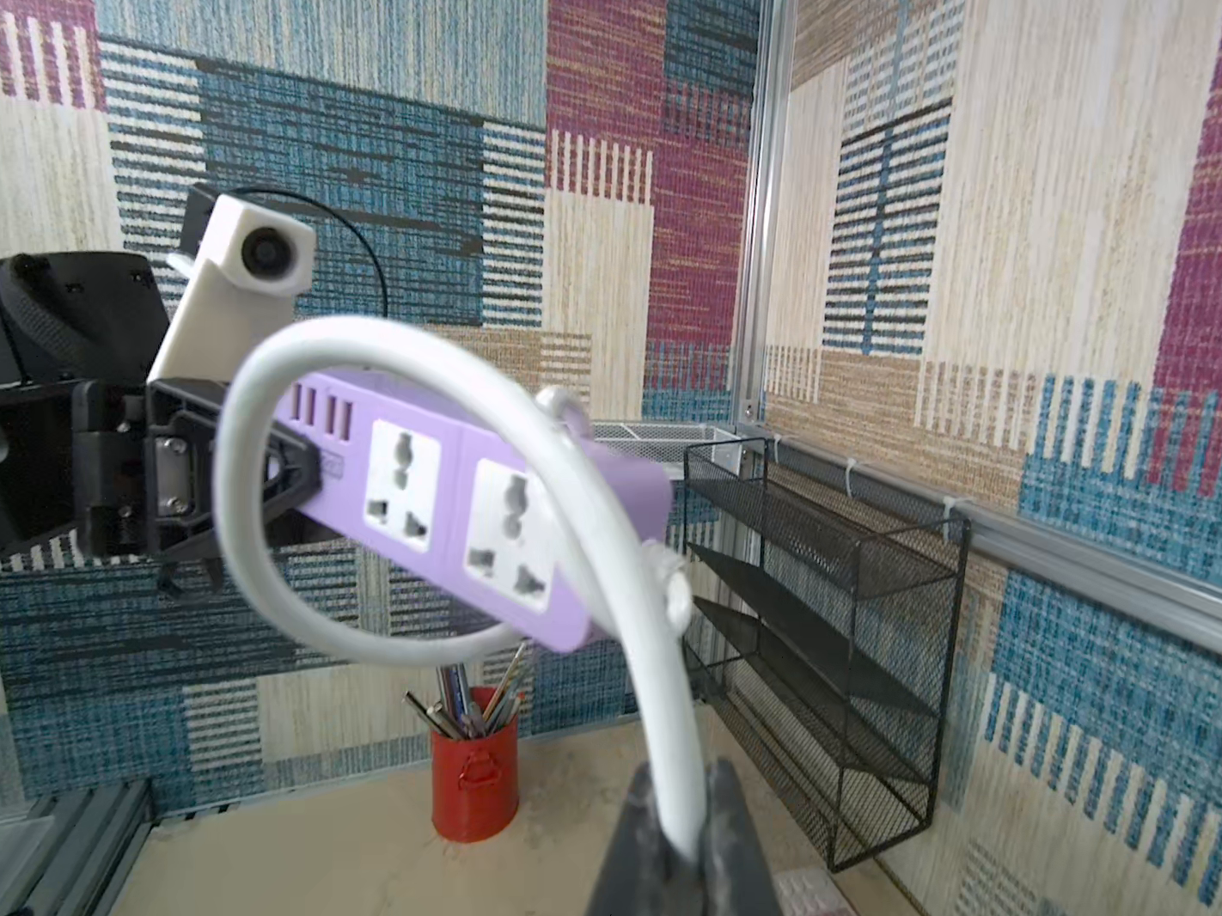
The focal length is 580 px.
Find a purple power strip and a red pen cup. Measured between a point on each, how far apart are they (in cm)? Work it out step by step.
Purple power strip: at (332, 407), depth ≈ 20.2 cm
Red pen cup: at (475, 766), depth ≈ 60.1 cm
Difference across the image ≈ 31.8 cm
Depth difference = 60.1 − 20.2 = 39.9 cm
Straight-line distance = √(difference across the image² + depth difference²) = √(31.8² + 39.9²) = 51.0 cm
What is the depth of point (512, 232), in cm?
68.9
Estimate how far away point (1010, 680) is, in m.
0.51
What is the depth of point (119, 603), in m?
0.62
